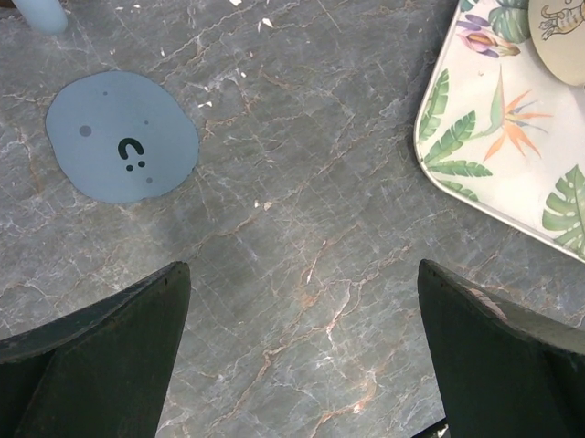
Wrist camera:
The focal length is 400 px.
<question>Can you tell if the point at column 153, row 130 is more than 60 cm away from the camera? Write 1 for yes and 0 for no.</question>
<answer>0</answer>
